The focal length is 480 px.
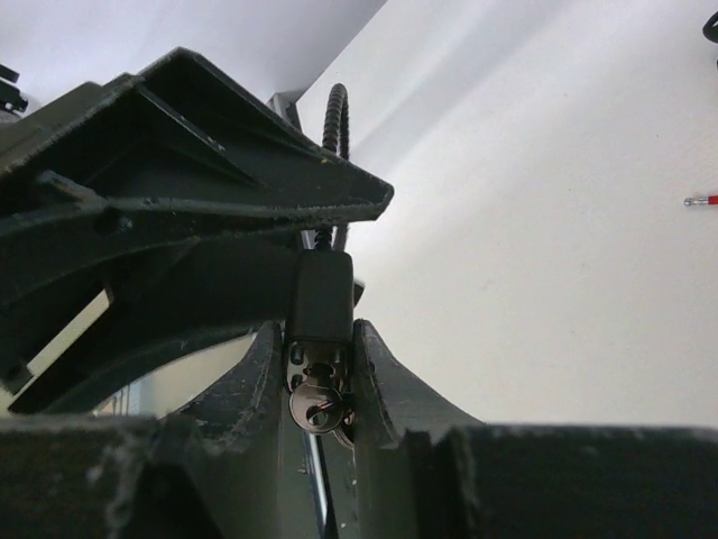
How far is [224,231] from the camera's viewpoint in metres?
0.129

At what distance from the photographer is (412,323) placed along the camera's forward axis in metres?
0.462

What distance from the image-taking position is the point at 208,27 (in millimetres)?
706

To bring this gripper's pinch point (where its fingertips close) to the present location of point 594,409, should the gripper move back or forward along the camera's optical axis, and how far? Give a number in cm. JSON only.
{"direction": "forward", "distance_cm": 18.3}

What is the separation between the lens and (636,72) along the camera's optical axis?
0.387 m

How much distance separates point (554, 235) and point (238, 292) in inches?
11.64

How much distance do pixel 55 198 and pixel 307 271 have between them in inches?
2.58

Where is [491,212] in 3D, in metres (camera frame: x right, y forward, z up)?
(0.117, 0.440, 0.050)

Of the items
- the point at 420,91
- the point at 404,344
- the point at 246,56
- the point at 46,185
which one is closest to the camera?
the point at 46,185

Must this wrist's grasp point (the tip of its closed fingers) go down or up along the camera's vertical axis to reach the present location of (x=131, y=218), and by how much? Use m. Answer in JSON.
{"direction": "up", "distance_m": 0.031}

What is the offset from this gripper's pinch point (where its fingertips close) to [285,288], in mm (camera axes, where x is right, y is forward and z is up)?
(-16, 31, 11)

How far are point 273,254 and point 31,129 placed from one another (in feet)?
0.300

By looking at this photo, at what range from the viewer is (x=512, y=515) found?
0.031m

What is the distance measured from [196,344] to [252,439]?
0.365ft

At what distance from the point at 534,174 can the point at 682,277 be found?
0.144 meters

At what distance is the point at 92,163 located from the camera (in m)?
0.126

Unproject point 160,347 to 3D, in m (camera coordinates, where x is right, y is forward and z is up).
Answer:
(-0.067, 0.158, -0.026)

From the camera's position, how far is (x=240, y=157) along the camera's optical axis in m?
0.144

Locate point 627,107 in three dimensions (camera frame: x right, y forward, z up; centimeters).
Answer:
(20.5, 38.3, 12.4)

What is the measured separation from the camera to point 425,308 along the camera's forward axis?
457mm

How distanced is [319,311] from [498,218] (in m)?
0.339

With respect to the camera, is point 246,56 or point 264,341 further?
point 246,56

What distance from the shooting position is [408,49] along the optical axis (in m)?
0.600

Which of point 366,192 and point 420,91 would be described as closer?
point 366,192

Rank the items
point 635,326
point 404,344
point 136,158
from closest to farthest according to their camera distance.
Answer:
point 136,158 < point 635,326 < point 404,344

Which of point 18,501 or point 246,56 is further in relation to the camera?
point 246,56

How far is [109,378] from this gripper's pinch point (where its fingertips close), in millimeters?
72
